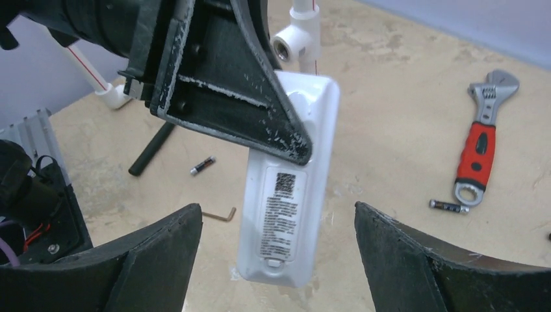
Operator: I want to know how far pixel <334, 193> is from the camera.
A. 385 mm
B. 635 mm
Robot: A.
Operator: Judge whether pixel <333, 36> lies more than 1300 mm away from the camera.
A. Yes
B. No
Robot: B.
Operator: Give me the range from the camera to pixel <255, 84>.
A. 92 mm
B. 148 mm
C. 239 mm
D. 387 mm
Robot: B.
